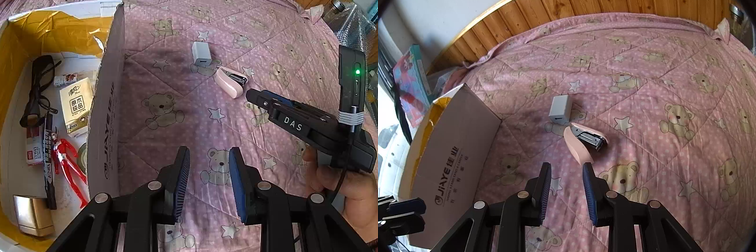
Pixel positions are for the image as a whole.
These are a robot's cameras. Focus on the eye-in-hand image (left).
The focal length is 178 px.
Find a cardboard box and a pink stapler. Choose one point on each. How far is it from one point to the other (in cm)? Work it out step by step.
Cardboard box: at (110, 94), depth ≈ 17.3 cm
Pink stapler: at (231, 81), depth ≈ 30.6 cm
Difference across the image ≈ 15.1 cm
Depth difference = 30.6 - 17.3 = 13.3 cm
Distance = √(difference across the image² + depth difference²) = √(15.1² + 13.3²) = 20.1 cm
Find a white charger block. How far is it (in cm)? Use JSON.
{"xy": [201, 53], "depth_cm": 31.8}
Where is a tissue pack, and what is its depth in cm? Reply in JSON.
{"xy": [73, 108], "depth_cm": 19.5}
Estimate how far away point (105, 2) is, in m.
0.173
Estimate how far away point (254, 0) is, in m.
0.530
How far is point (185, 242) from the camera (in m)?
0.190
